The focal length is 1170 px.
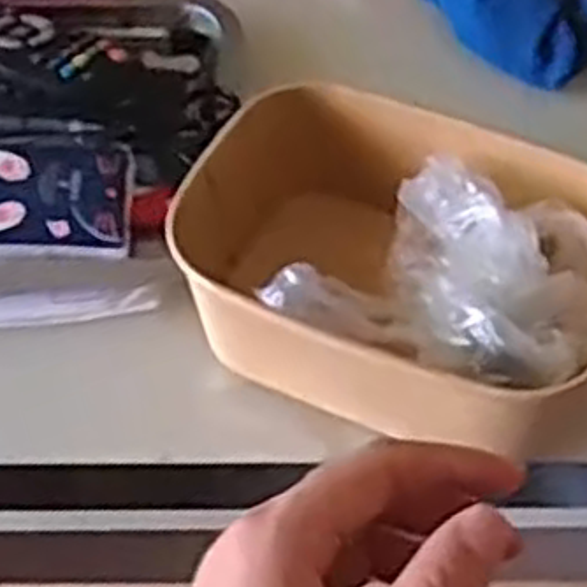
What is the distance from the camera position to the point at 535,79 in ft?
1.83

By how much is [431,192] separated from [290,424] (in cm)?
10.6

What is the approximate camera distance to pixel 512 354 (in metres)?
0.40

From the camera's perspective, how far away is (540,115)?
0.56 meters

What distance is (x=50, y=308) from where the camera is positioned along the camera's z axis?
480mm

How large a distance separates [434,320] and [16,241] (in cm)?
17.5

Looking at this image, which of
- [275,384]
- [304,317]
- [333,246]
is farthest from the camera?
[333,246]

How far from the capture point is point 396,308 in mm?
439

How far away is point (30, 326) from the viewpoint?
0.48 m

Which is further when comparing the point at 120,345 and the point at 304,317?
the point at 120,345

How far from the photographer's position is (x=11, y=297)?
0.48 m

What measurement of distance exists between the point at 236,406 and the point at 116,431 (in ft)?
0.15

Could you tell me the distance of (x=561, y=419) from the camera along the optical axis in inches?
17.94

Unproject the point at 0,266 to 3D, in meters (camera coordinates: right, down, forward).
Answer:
(-0.121, -0.012, 0.489)

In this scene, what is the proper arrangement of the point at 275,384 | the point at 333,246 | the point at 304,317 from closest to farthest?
the point at 304,317 → the point at 275,384 → the point at 333,246

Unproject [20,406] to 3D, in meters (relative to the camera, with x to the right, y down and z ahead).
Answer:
(-0.107, 0.044, 0.467)

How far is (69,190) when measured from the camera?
1.559 feet

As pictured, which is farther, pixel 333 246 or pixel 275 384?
pixel 333 246

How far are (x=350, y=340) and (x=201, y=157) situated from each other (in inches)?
3.90

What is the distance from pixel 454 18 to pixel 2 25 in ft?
0.72

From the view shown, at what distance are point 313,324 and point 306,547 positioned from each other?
0.328ft

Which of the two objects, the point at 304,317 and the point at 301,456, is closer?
the point at 304,317

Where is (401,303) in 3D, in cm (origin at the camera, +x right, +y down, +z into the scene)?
(4.1, 0.3, 44.1)
